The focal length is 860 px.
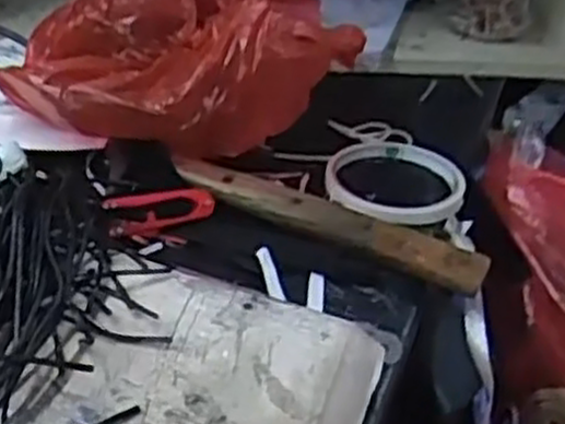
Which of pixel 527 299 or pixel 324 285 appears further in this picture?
pixel 527 299

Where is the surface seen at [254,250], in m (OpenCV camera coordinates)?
(-0.016, 0.022, 0.495)

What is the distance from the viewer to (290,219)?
51.4 cm

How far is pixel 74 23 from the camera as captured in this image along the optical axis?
625 millimetres

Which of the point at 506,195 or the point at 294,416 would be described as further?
the point at 506,195

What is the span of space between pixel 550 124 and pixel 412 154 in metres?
1.437

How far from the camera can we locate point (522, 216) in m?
0.717

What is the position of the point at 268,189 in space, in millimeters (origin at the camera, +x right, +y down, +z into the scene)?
(-9, -13, 526)

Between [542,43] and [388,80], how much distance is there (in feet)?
0.470

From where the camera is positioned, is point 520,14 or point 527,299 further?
point 520,14

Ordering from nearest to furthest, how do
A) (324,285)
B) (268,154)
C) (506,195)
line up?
(324,285) → (268,154) → (506,195)

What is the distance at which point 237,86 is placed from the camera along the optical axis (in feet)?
1.628

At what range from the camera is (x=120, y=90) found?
50.0cm

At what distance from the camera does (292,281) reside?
49.4 cm

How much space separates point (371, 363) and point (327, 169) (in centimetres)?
18.7

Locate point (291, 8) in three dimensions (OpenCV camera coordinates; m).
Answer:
(0.003, -0.137, 0.622)

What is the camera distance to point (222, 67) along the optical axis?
49.1 cm

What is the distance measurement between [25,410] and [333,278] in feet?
0.676

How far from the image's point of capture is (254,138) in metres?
0.540

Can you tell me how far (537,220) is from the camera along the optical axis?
28.02 inches

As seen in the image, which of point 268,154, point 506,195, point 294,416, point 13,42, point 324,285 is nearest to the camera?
point 294,416

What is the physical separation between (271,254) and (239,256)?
0.70 inches

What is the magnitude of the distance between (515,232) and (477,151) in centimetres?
13.2
